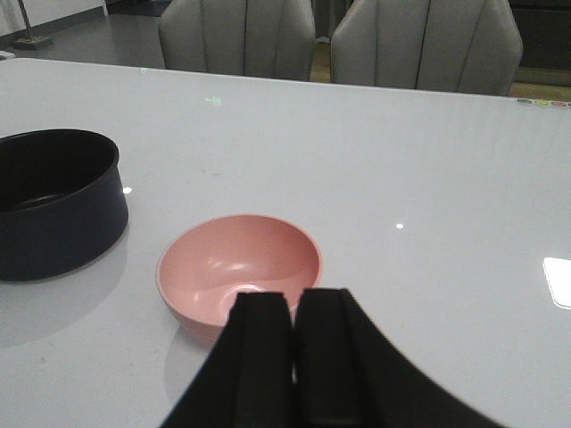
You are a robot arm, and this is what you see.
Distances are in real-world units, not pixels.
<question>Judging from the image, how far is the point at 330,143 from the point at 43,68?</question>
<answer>About 69.8 cm, straight-line.</answer>
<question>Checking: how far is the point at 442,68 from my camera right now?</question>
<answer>That's 117.5 cm.</answer>
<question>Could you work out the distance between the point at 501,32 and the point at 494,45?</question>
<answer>Best guess: 3.0 cm.</answer>
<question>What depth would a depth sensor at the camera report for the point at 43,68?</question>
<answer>96.7 cm or so.</answer>
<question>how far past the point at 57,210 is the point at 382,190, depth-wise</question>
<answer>The point at 382,190 is farther by 16.7 cm.</answer>
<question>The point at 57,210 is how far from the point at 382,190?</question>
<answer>I'd say 36.3 cm.</answer>
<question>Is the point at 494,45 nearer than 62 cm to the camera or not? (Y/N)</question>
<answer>N</answer>
